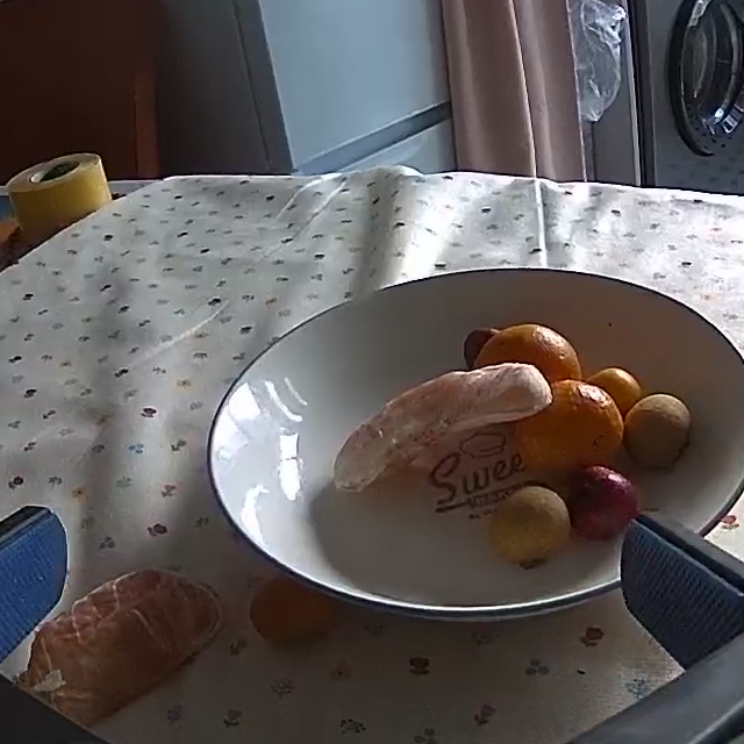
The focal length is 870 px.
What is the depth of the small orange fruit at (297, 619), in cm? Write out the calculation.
Physical span ≈ 2.8 cm
Edges: (251, 598), (328, 634)
Apparent span = √((328 - 251)² + (634 - 598)²) = 85 px
Distance from the camera = focal length × physical span / apparent span = 870 × 2.8 / 85 = 28.7 cm
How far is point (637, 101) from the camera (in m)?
1.654
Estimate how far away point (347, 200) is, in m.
0.622
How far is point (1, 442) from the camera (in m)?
0.406
